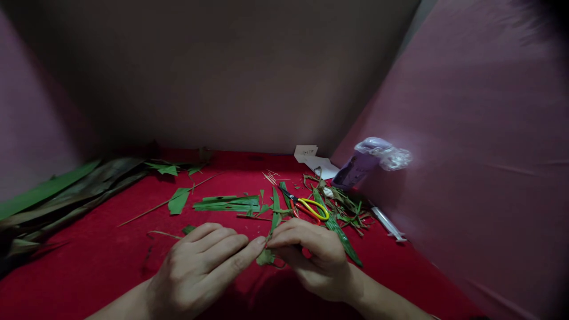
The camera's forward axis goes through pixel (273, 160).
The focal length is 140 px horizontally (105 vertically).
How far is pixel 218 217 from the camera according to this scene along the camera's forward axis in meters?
0.302

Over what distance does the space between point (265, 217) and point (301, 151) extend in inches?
16.38

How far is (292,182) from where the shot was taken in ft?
1.469

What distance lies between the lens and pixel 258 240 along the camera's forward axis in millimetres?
167

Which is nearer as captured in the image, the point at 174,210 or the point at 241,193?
the point at 174,210

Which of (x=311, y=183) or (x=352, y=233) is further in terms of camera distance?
(x=311, y=183)

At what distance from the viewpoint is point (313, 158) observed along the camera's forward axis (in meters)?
0.612

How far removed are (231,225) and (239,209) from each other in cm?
4.9

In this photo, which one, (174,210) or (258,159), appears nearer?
(174,210)

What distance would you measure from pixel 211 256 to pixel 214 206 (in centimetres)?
20.9

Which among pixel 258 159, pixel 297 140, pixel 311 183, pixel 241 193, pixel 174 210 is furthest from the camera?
pixel 297 140

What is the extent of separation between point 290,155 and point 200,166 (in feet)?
1.194

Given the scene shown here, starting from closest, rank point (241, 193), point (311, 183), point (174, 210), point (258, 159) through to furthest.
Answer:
point (174, 210) < point (241, 193) < point (311, 183) < point (258, 159)

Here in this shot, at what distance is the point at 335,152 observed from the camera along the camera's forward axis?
0.597 metres

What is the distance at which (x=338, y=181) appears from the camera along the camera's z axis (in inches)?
17.24

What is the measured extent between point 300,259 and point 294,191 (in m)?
0.263

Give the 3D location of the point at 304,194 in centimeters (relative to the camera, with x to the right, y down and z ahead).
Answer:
(9.0, 13.1, 40.7)

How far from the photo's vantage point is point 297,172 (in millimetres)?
498

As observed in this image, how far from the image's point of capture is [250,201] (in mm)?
350

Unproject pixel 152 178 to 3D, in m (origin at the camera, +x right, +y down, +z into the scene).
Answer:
(-0.332, 0.065, 0.382)

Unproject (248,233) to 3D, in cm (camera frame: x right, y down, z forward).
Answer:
(-4.9, 18.9, 27.2)

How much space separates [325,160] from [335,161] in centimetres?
4.2

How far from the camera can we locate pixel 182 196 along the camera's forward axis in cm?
33.5
